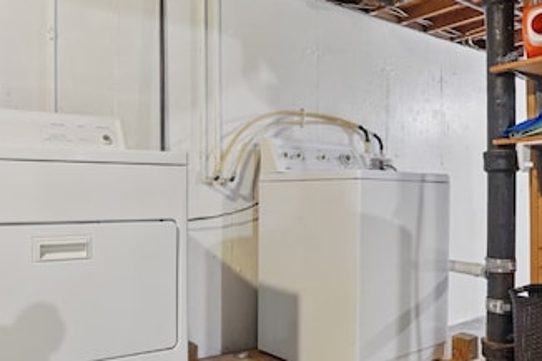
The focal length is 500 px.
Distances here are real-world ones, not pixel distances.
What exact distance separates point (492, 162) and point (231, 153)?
1287 millimetres

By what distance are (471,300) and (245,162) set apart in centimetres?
238

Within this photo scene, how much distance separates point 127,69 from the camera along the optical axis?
7.91 feet

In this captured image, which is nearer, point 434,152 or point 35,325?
point 35,325

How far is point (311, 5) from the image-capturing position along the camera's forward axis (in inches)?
123

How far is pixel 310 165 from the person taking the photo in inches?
109

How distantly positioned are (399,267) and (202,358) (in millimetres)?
1093

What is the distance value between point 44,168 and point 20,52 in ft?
3.44

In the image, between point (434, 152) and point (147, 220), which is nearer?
point (147, 220)

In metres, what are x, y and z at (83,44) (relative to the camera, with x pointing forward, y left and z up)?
(2.29, 0.88, 0.64)

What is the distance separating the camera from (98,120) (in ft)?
6.28

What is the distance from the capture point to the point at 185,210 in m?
1.61

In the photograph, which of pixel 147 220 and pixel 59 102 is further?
pixel 59 102

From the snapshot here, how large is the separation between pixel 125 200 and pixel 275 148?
129cm

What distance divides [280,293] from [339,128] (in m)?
1.22

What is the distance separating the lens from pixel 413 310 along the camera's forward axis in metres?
2.38

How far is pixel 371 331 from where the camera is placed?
2.20 m

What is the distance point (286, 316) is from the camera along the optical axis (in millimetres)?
2469

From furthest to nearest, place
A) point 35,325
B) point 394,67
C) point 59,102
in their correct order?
point 394,67
point 59,102
point 35,325

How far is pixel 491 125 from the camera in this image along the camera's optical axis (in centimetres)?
249

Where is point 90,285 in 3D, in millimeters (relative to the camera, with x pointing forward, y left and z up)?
(1415, 533, -309)

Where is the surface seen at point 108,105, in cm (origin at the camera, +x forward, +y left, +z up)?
(235, 79, 36)

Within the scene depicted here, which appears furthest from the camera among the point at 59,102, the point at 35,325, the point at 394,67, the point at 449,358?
the point at 394,67
